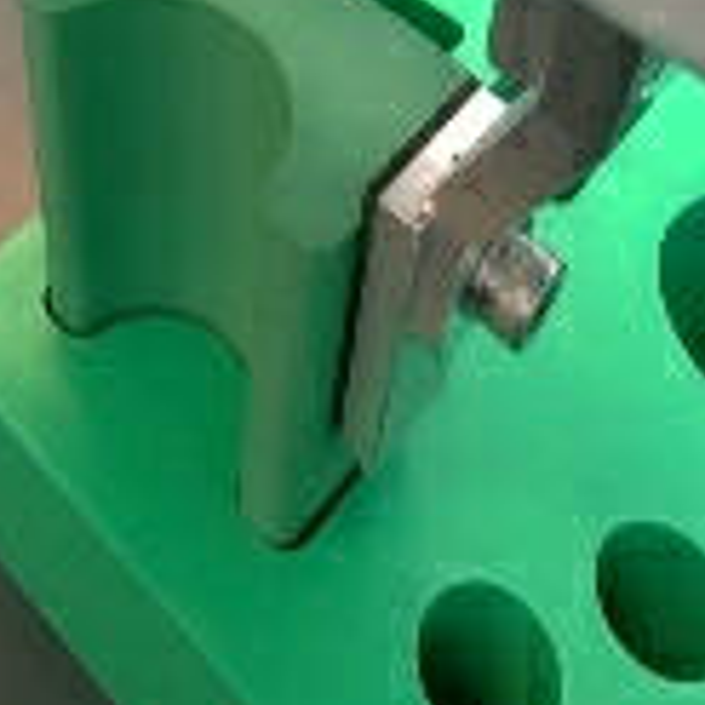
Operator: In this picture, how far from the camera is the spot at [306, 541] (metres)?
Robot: 0.15 m.
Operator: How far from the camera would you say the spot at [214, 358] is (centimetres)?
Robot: 16 cm.
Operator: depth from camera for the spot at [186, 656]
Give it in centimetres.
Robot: 14 cm.
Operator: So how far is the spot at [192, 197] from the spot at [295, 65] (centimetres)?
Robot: 3 cm.
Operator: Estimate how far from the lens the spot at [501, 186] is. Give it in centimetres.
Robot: 11 cm.
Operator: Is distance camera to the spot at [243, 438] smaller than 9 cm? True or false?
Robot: False.
